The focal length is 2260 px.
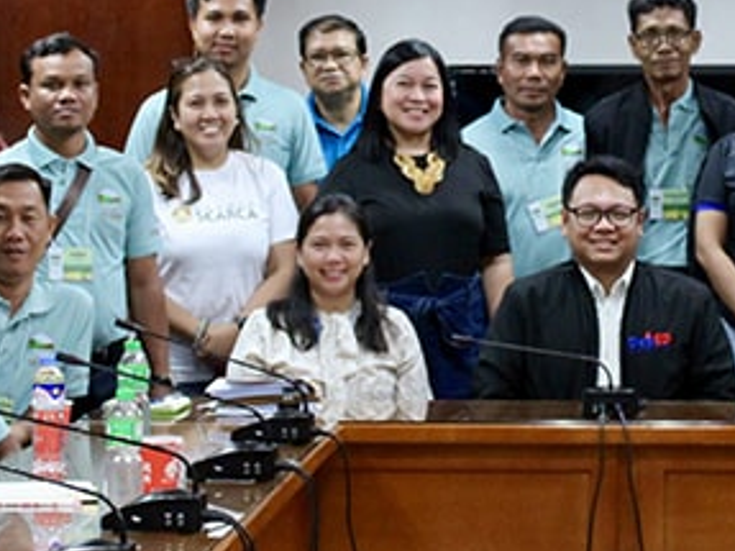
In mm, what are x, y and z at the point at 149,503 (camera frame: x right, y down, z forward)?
(-318, 333, 3342)

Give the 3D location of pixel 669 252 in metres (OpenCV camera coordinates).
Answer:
(0.76, -0.06, 5.69)

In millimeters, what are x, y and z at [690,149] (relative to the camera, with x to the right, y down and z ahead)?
(832, -323, 5791)

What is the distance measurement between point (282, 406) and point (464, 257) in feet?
3.25

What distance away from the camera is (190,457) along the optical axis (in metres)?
3.98

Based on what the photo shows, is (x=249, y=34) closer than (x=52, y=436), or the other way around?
(x=52, y=436)

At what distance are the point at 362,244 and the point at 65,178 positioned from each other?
71 cm

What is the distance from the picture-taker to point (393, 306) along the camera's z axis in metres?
5.16

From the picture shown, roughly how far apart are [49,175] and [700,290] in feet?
4.76

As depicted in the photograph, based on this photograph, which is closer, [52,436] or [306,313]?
[52,436]

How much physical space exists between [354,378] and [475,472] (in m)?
0.44

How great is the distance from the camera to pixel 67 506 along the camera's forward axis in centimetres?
350

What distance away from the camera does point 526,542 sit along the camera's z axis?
14.5 ft

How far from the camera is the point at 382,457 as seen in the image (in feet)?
14.5

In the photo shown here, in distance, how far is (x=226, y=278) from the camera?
5.25 meters

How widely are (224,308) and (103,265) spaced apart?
391 mm

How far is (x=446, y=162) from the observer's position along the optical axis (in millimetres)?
5308

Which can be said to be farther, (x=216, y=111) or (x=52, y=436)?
(x=216, y=111)

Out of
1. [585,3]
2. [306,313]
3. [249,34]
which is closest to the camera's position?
[306,313]

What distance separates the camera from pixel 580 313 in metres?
4.91

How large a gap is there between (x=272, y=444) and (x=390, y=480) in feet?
1.15

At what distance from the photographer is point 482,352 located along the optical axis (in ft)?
16.5

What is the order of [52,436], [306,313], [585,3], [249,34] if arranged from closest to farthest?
[52,436] → [306,313] → [249,34] → [585,3]
